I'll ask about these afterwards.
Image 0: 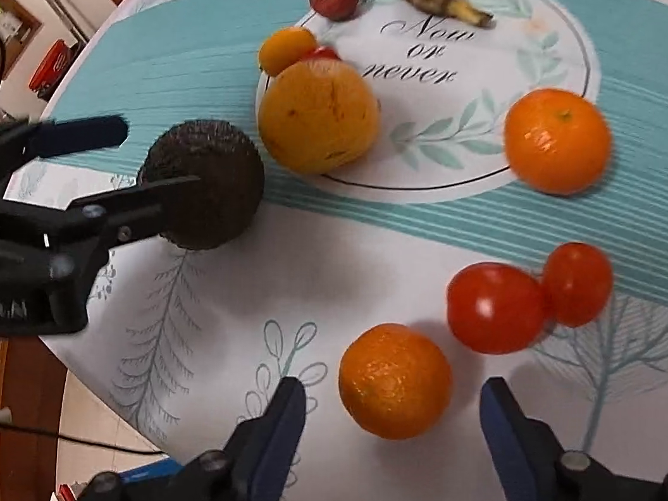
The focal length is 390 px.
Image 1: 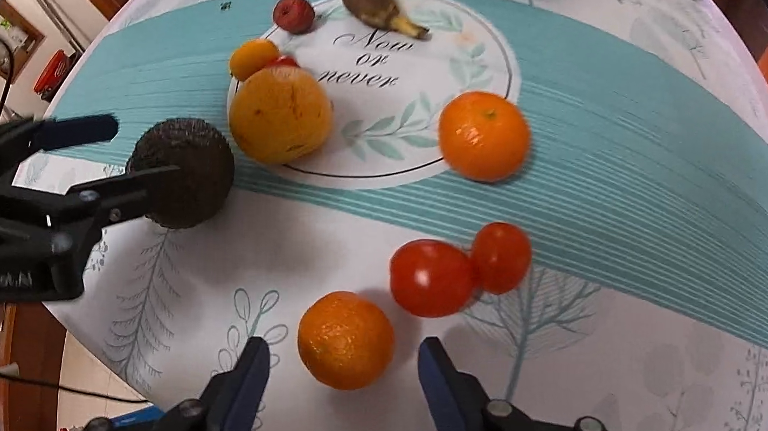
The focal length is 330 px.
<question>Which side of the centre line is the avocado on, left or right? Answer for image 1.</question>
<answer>left</answer>
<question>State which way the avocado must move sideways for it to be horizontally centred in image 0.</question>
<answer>right</answer>
